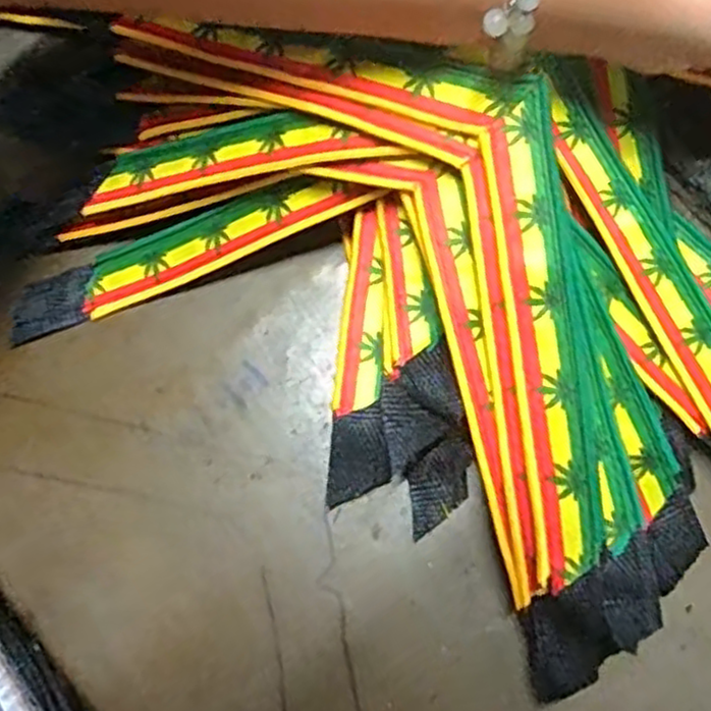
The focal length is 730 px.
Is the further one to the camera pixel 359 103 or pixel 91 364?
pixel 91 364

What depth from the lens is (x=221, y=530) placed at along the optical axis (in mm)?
327

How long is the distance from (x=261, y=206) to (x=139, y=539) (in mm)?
151

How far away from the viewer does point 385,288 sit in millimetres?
301

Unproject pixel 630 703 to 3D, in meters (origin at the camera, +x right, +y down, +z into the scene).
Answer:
(0.112, 0.139, 0.303)

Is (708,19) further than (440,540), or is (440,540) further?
(440,540)

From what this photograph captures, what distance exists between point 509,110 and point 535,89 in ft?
0.039

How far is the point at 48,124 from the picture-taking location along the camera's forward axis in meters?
0.350

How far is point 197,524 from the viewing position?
32.8 cm

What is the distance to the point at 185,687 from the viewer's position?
32.2 centimetres

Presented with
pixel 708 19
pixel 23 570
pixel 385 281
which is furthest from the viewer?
pixel 23 570

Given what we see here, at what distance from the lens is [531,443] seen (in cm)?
26.8

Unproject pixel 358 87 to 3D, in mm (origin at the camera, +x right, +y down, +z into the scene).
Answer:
(1, -102, 269)

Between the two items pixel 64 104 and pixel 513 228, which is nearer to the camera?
pixel 513 228

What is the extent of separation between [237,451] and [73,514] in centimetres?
7.3

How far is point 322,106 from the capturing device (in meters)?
0.276

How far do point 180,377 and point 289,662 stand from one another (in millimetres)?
127

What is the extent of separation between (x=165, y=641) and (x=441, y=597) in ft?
0.379

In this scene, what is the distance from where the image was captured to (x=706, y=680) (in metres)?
0.301

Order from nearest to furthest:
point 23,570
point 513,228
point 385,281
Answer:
1. point 513,228
2. point 385,281
3. point 23,570

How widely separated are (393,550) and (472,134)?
174 mm

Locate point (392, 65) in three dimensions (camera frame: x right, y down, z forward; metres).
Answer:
(0.014, -0.110, 0.268)

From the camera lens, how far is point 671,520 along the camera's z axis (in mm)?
296
